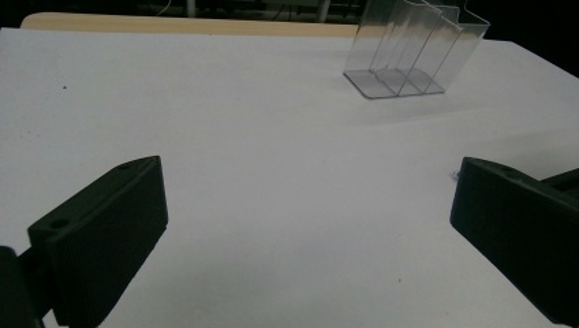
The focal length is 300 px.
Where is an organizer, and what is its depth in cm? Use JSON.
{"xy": [418, 36], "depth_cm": 28.9}
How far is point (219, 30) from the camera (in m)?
0.418
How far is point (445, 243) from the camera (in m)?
0.212
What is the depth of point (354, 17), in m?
2.249
